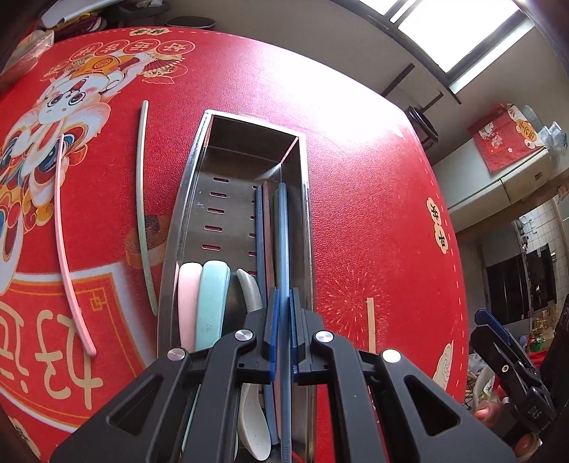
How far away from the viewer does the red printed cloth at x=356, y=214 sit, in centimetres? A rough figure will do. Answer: 24 centimetres
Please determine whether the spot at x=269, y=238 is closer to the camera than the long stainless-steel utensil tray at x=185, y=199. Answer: No
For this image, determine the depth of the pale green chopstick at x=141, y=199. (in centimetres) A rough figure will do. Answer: 15 centimetres
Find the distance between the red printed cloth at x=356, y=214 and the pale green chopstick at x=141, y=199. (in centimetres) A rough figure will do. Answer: 22 centimetres
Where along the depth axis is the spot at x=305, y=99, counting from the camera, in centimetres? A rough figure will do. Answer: 30 centimetres
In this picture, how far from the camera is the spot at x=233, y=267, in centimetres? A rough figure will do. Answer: 16 centimetres
